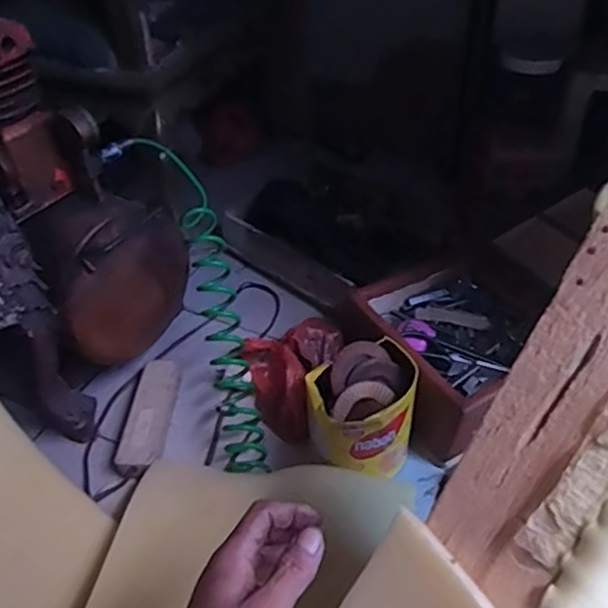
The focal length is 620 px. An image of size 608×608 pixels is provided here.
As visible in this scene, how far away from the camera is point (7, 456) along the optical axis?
73.3 cm

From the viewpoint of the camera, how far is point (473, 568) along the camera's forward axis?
0.384 meters

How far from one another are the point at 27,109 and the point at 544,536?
0.772 m

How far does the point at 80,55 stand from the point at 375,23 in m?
0.697

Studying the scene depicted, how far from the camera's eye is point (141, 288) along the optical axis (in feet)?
2.961

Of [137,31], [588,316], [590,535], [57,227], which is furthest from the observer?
[137,31]

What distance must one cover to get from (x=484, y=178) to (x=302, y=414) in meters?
0.596

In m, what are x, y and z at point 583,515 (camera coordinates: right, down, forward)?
(0.159, 0.120, 0.352)

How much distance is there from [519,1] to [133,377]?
941 millimetres

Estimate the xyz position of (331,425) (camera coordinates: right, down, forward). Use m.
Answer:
(0.035, 0.155, 0.793)

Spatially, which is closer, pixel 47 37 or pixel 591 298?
pixel 591 298

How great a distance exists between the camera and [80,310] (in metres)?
0.829

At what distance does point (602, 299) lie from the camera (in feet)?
1.276

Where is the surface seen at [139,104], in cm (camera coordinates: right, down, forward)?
(-29.0, -35.2, 108.5)

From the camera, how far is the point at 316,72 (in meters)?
1.452

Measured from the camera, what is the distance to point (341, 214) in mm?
1193

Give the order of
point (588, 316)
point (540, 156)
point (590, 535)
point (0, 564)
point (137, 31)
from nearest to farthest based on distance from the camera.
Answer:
point (590, 535)
point (588, 316)
point (0, 564)
point (137, 31)
point (540, 156)

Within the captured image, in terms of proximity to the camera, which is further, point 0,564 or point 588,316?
point 0,564

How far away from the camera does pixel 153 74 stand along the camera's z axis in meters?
1.061

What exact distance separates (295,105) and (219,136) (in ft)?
0.744

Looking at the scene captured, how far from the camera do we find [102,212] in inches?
33.74

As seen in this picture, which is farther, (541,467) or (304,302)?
(304,302)

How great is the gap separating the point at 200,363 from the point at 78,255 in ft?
1.084
